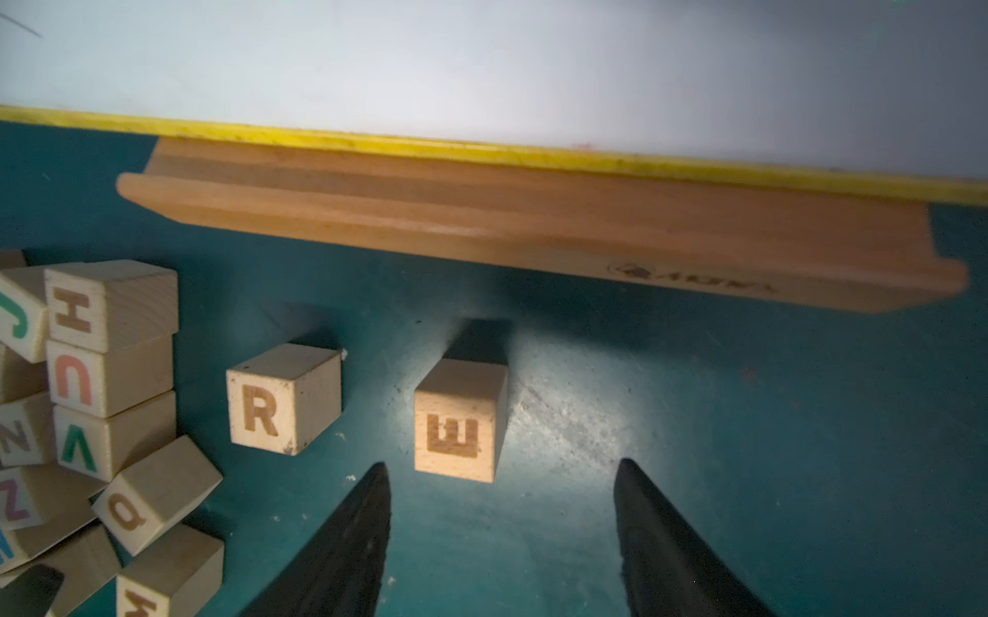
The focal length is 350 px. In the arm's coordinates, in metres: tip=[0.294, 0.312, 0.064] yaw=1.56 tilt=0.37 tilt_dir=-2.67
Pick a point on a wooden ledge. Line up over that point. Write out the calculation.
Wooden ledge: at (814, 249)
Going straight down, the gripper lands at: (513, 418)
Error right in the picture ≈ 0.066 m
Error up in the picture ≈ 0.064 m
Picture right, in the arm's axes = (cos(yaw), sin(yaw)) = (cos(1.56), sin(1.56)) = (0.011, 1.000)
Picture up, in the arm's axes = (-sin(yaw), cos(yaw)) = (-1.000, 0.011)
Move = error right × picture right + error up × picture up = 0.066 × (0.011, 1.000) + 0.064 × (-1.000, 0.011) = (-0.063, 0.067) m
Goal = tip + move = (0.294, 0.312) + (-0.063, 0.067) = (0.231, 0.379) m
Length of the move = √((-0.063)² + 0.067²) = 0.092 m
Lined up already (within 0.02 m)? 0.092 ≥ 0.02, so no
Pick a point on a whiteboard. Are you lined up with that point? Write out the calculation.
Whiteboard: at (845, 84)
Going straight down, the gripper lands at: (513, 418)
Error right in the picture ≈ 0.070 m
Error up in the picture ≈ 0.093 m
Picture right, in the arm's axes = (cos(yaw), sin(yaw)) = (cos(1.56), sin(1.56)) = (0.011, 1.000)
Picture up, in the arm's axes = (-sin(yaw), cos(yaw)) = (-1.000, 0.011)
Move = error right × picture right + error up × picture up = 0.070 × (0.011, 1.000) + 0.093 × (-1.000, 0.011) = (-0.092, 0.071) m
Goal = tip + move = (0.294, 0.312) + (-0.092, 0.071) = (0.202, 0.383) m
Length of the move = √((-0.092)² + 0.071²) = 0.116 m
Lined up (within 0.02 m)? 0.116 ≥ 0.02, so no
